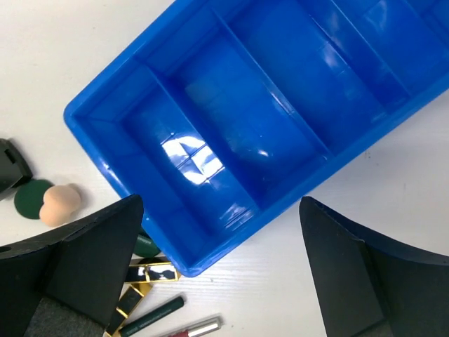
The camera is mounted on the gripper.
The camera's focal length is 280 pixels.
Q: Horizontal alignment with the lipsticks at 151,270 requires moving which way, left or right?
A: Left, no doubt.
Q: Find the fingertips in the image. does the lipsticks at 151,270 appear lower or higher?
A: In the image, the lipsticks at 151,270 appears lower than the fingertips.
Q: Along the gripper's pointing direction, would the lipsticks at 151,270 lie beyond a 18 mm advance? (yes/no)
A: yes
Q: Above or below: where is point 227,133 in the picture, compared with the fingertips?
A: In the picture, point 227,133 is above the fingertips.
